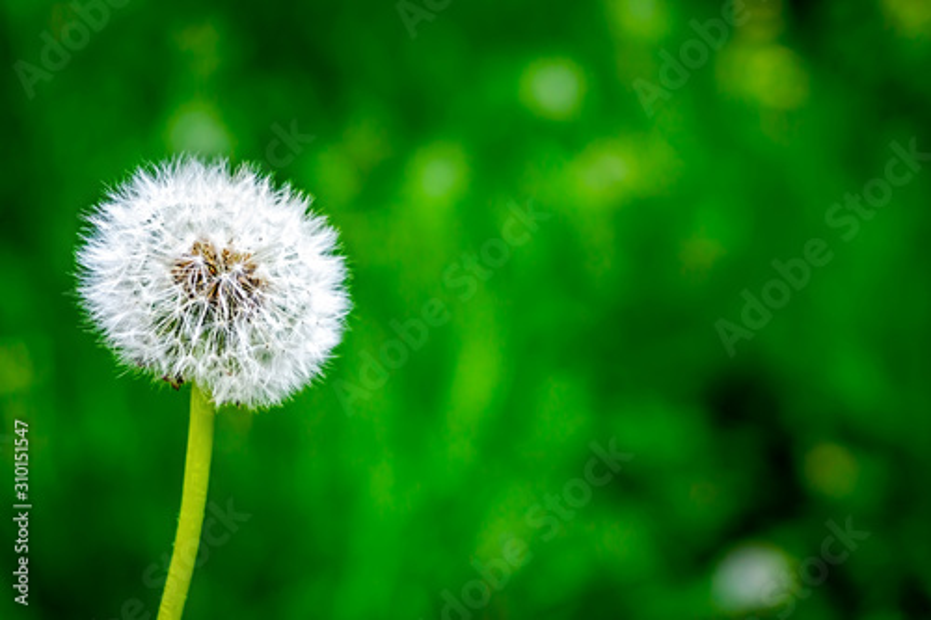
Input: Report the point-to-point distance between the spot at pixel (x=164, y=200) and the fluffy white sphere at pixel (x=215, y=280).
Output: 0.022 meters
Input: Quick one: depth of the fluffy white sphere at pixel (x=215, y=280)?
Output: 0.245 meters
Input: Determine the distance from the spot at pixel (x=276, y=259) to the seed head center at pixel (x=218, y=280).
Output: 0.011 meters
Input: How far does the camera sit from the spot at pixel (x=103, y=285)?
Output: 0.249 meters
